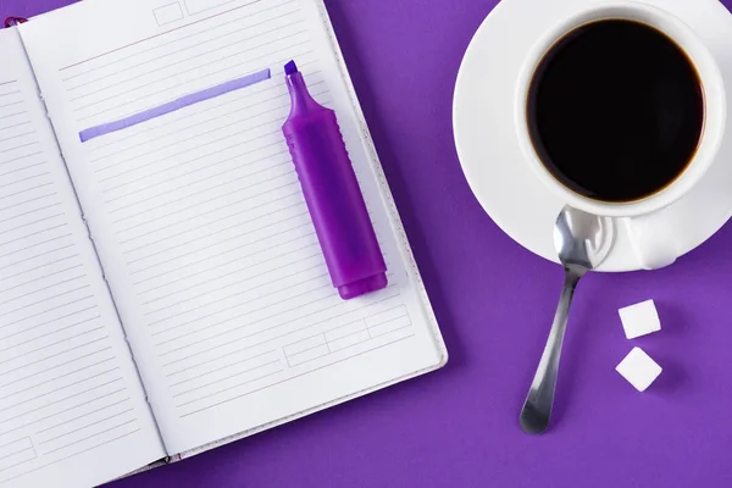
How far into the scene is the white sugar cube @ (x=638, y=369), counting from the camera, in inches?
~25.1 inches
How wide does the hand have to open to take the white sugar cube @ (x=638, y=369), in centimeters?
~1.6 centimeters
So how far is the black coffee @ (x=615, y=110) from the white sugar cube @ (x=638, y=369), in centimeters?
~14.0 centimeters
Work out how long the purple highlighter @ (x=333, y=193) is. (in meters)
~0.117 meters
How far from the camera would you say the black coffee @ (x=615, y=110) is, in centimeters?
~57.2 centimeters
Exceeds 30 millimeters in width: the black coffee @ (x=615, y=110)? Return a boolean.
True
